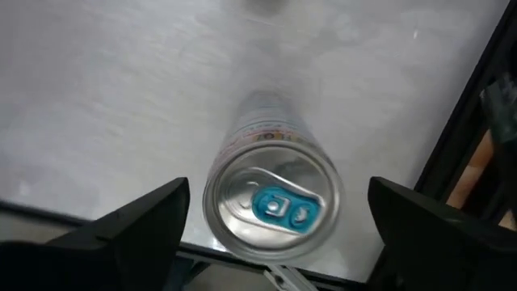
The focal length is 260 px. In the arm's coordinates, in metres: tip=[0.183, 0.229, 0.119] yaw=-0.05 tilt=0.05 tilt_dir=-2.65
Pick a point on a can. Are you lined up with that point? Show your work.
Can: pixel (273, 188)
Going straight down, the gripper lands at: (282, 189)
Gap right in the picture ~ -0.004 m
Gap up in the picture ~ 0.010 m
Picture right, in the arm's axes = (cos(yaw), sin(yaw)) = (cos(-0.05), sin(-0.05)) = (0.999, -0.050)
Picture up, in the arm's axes = (-sin(yaw), cos(yaw)) = (0.050, 0.999)
Move = gap right * picture right + gap up * picture up = -0.004 * (0.999, -0.050) + 0.010 * (0.050, 0.999) = (-0.003, 0.010) m
New position = tip + move = (0.183, 0.229) + (-0.003, 0.010) = (0.180, 0.239) m
Distance to move = sqrt((-0.003)**2 + 0.010**2) = 0.010 m
Lined up (within 0.02 m)? 0.010 < 0.02, so yes
